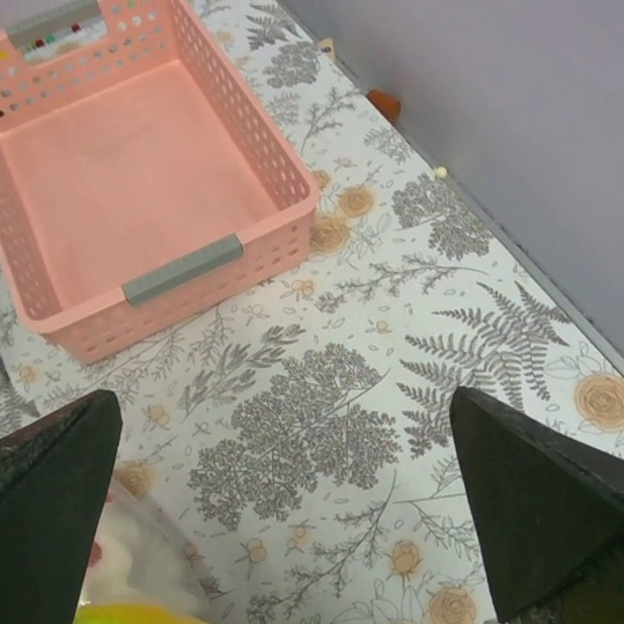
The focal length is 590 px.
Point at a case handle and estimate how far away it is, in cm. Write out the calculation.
Pixel: (219, 253)
Edge pixels: (126, 296), (241, 243)
Span in pixels = sqrt((241 - 126)^2 + (296 - 243)^2) = 127 px
Real span ≈ 7.9 cm
Depth = focal length * real span / span in pixels = 590 * 7.9 / 127 = 36.7 cm
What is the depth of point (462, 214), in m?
0.472
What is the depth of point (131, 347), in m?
0.440
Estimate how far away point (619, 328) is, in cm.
42.7
